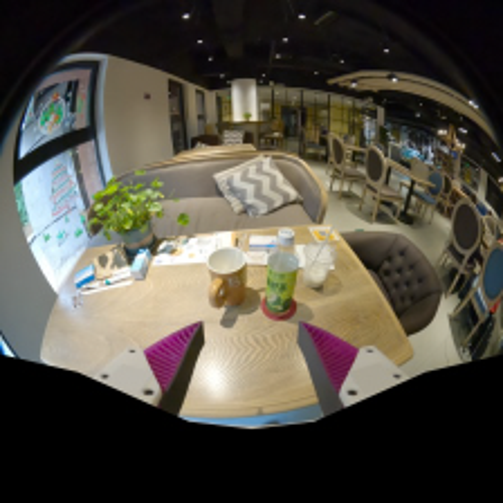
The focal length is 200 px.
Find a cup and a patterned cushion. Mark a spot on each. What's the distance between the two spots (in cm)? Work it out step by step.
Cup: at (225, 266), depth ~ 47.1 cm
Patterned cushion: at (263, 189), depth ~ 130.5 cm
Offset across the image ~ 47.6 cm
Depth offset = 130.5 - 47.1 = 83.4 cm
Distance = sqrt(offset across the image**2 + depth offset**2) = sqrt(47.6**2 + 83.4**2) = 96.0 cm
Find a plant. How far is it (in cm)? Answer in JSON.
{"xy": [122, 207], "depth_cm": 52.8}
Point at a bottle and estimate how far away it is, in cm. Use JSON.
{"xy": [284, 263], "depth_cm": 36.6}
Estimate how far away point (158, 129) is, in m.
2.41
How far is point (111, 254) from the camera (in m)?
0.60
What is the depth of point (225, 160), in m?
1.48
